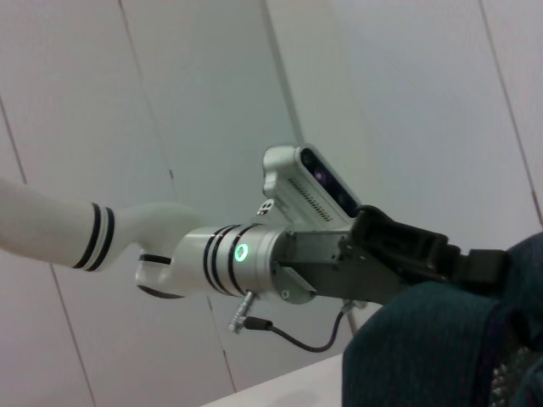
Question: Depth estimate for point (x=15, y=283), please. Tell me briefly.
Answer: Approximately 3.9 feet.

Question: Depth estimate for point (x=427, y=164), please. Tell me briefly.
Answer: Approximately 2.7 feet.

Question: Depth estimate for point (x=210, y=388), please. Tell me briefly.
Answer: Approximately 4.0 feet.

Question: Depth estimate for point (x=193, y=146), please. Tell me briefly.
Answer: Approximately 4.2 feet.

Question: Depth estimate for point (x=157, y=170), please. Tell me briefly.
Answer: Approximately 4.2 feet.

